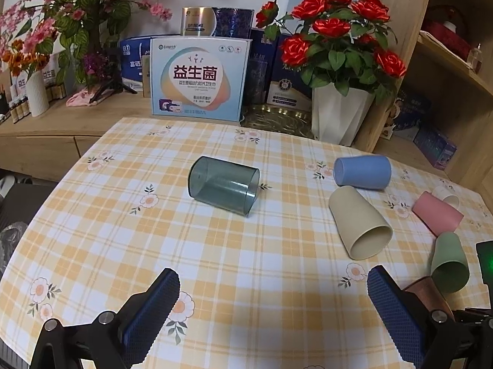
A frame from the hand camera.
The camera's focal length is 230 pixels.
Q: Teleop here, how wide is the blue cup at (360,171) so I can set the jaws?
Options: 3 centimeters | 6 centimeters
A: 6 centimeters
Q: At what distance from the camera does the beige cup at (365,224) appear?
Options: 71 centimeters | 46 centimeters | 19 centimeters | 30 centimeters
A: 30 centimeters
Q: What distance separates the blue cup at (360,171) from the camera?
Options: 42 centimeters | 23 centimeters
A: 42 centimeters
